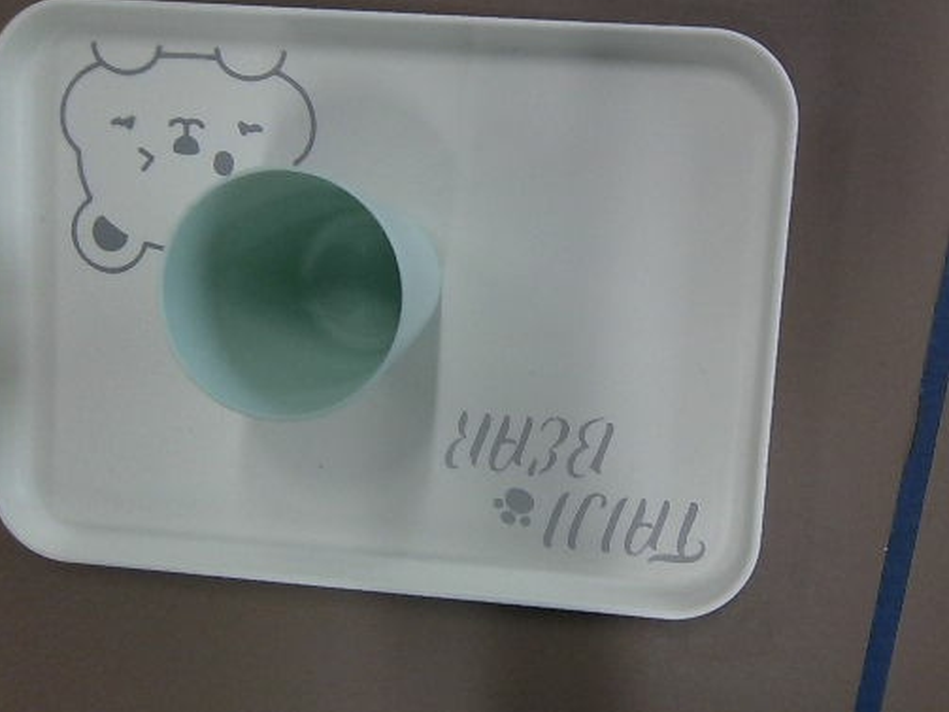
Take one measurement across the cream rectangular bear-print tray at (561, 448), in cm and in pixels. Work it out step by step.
True span ≈ 22.4 cm
Edge pixels: (368, 587), (396, 14)
Span in pixels = √((396 − 368)² + (587 − 14)²) = 574 px
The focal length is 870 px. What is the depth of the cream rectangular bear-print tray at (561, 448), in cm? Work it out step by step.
Depth = focal length × true span / span in pixels = 870 × 22.4 / 574 = 34.0 cm
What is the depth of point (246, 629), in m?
0.360
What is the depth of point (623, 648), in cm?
35.0
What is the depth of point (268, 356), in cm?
30.2
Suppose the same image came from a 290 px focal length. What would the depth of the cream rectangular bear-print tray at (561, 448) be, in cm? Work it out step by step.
Depth = focal length × true span / span in pixels = 290 × 22.4 / 574 = 11.3 cm
